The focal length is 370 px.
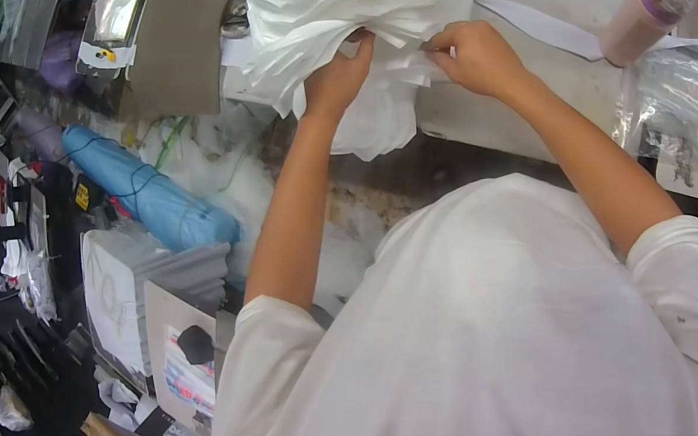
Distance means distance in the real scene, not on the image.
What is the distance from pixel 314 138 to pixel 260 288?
0.180 meters

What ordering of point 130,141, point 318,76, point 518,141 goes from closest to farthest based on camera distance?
point 318,76 < point 518,141 < point 130,141

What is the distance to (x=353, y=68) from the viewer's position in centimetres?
39.1

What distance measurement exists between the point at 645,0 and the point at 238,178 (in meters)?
1.712

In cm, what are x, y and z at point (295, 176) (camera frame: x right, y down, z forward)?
(-6.2, -4.6, 41.2)

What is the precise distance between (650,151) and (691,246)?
0.362 m

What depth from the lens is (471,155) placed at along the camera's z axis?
1423 mm

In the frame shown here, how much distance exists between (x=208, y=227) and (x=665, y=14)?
5.878 ft

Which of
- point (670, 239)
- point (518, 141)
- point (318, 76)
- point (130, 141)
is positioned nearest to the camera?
point (670, 239)

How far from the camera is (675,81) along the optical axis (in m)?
0.396

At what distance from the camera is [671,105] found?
40.6 cm

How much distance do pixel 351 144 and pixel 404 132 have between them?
88 mm

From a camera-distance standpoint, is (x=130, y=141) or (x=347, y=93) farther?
(x=130, y=141)

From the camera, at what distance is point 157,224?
5.651 feet

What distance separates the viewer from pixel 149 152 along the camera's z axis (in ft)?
6.383

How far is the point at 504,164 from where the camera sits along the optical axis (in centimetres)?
145.9

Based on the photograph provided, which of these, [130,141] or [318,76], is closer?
[318,76]

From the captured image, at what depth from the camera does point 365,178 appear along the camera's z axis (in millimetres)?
1510

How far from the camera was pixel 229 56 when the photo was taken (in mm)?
727

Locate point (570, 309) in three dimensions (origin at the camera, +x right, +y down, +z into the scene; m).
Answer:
(0.152, 0.072, 0.219)

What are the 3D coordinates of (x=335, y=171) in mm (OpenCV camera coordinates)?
(-58, -198, 1565)

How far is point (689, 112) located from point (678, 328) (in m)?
0.478
